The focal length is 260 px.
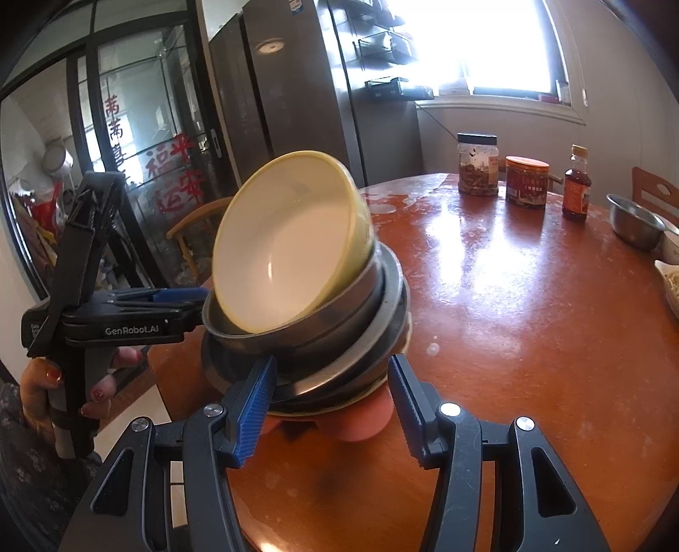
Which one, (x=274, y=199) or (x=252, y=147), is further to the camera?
(x=252, y=147)

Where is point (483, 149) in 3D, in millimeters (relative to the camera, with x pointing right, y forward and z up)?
(309, 425, 294)

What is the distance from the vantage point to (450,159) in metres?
1.182

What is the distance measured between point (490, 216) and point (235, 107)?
1.474 meters

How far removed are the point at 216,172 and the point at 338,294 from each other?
1.737m

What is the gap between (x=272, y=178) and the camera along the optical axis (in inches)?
6.47

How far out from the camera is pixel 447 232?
36.3 centimetres

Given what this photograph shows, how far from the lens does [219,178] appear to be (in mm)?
1496

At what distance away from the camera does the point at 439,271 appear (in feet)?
0.939

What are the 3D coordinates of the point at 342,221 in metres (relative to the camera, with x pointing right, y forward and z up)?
(0.004, 0.153, 0.041)

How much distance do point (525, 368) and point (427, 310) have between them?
0.359 ft

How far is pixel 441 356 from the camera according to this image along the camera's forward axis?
19.4cm

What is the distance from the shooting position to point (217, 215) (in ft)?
5.180

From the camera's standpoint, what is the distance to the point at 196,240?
1.526 metres

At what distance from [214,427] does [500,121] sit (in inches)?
57.59

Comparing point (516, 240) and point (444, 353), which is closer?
point (444, 353)

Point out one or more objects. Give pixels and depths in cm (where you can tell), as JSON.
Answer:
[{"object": "steel bowl", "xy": [632, 221]}, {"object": "yellow bowl", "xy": [289, 246], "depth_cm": 17.1}, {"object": "sauce bottle", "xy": [575, 189]}]

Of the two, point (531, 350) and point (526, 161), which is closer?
point (531, 350)
